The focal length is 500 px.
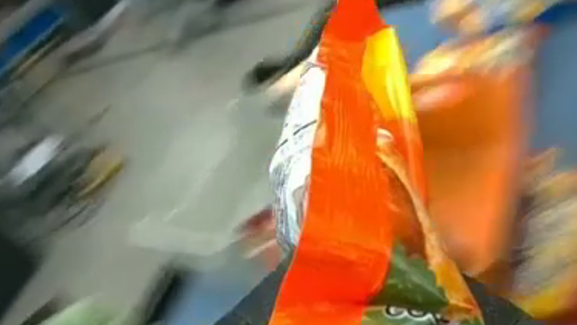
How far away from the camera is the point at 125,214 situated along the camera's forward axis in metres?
2.52

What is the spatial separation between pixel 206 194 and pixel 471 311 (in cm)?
44.8

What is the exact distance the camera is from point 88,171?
3077mm

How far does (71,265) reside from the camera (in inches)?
94.75

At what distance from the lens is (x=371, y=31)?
11.2cm

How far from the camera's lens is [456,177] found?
0.41 meters

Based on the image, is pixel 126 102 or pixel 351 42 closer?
pixel 351 42

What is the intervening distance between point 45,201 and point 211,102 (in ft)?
3.85

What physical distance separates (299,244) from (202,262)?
36.1cm

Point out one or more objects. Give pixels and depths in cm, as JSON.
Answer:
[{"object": "crinkly wrapper", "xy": [376, 285], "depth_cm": 6.9}]

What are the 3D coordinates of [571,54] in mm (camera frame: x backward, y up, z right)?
(-456, 101, 267)

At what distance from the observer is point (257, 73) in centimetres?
70.0

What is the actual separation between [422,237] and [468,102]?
0.35 metres

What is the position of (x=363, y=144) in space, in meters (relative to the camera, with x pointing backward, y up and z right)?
(-0.086, 0.003, 0.013)

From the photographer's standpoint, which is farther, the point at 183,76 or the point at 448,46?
the point at 183,76

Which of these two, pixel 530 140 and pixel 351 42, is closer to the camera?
pixel 351 42

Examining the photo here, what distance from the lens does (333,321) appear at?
2.67 inches

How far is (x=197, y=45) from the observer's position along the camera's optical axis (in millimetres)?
3888
